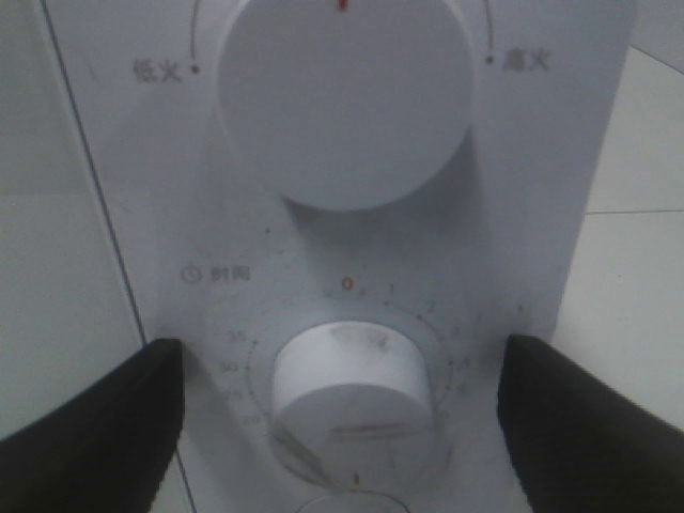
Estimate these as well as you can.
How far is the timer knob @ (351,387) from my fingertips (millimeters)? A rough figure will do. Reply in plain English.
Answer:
I'd put it at 8 mm.
